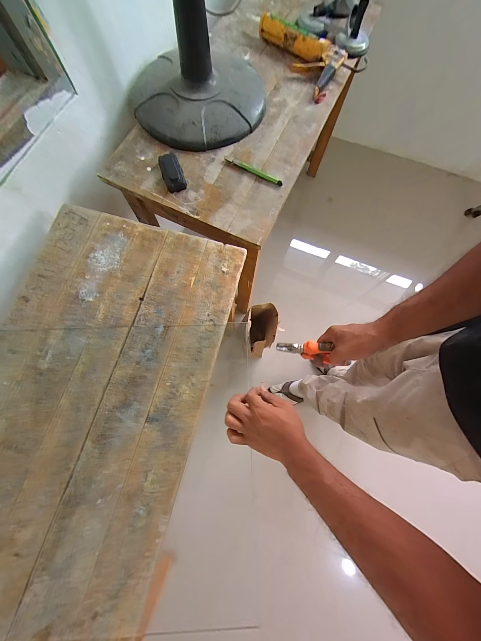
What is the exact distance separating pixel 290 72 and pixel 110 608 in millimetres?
1394

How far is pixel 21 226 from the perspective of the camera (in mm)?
589

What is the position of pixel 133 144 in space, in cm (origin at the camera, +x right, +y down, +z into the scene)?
(-30.0, -49.1, 66.0)

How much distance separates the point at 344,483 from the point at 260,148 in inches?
31.55

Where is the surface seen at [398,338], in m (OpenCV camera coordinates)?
(0.261, 0.030, 0.392)

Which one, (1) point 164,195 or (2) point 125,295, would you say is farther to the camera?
(1) point 164,195

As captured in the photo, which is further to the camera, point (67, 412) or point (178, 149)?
point (178, 149)

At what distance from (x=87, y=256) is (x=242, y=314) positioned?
2.745ft

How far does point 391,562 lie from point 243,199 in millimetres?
705

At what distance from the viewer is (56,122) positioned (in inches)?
22.23

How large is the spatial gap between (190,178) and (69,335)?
49.1 cm

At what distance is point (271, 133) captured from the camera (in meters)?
0.70

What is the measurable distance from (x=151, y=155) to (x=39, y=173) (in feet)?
0.91

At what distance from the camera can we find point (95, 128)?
2.162ft

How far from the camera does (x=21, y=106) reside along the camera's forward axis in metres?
0.49

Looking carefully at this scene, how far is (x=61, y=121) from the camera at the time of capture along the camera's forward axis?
22.55 inches

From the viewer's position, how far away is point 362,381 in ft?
3.06

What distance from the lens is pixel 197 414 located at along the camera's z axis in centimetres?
47.0

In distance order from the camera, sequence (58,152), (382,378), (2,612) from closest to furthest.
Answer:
(2,612) → (58,152) → (382,378)

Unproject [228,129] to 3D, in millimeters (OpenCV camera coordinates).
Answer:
(-33, -531, 659)

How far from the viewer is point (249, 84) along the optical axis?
2.302 ft

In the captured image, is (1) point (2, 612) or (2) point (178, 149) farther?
(2) point (178, 149)

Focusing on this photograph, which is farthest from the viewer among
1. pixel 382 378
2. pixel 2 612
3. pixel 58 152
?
pixel 382 378
